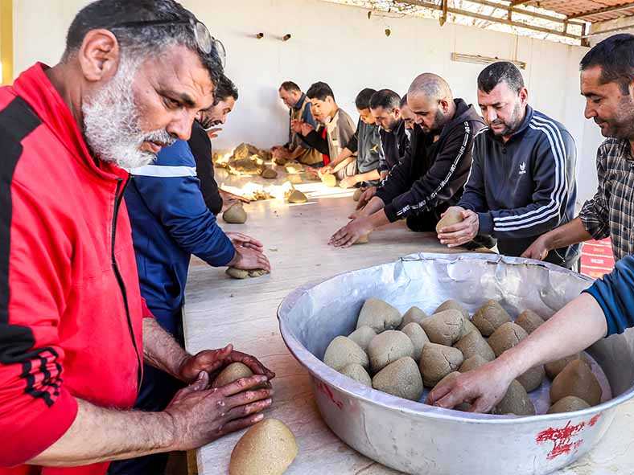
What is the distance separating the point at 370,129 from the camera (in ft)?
12.7

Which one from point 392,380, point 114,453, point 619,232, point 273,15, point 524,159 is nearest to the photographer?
point 114,453

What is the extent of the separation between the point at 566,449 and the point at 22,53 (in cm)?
611

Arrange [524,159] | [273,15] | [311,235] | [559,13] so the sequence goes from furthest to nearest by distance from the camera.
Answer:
1. [559,13]
2. [273,15]
3. [311,235]
4. [524,159]

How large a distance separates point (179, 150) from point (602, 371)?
129 cm

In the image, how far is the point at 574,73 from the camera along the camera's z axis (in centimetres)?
933

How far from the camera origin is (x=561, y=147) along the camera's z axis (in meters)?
2.00

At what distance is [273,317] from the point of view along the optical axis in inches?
58.0

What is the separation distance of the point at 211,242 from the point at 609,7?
7.77 meters

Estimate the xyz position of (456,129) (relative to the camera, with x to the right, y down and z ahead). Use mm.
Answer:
(701, -541, 2429)

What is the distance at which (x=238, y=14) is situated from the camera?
6131mm

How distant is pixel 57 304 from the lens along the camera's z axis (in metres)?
0.76

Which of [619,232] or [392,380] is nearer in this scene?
[392,380]

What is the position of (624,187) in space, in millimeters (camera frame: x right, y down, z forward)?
(1005, -163, 1566)

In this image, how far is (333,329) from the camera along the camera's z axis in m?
1.28

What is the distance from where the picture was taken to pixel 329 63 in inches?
270

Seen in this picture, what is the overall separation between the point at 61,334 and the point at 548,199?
5.95 feet

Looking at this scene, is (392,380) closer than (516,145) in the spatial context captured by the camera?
Yes

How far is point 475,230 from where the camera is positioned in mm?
1935

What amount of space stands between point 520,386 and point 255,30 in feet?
20.4

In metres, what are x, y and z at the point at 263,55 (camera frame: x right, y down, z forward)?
(-0.70, -2.38, 6.40)

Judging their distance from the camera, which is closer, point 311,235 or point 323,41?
point 311,235

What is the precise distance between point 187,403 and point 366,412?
352 millimetres
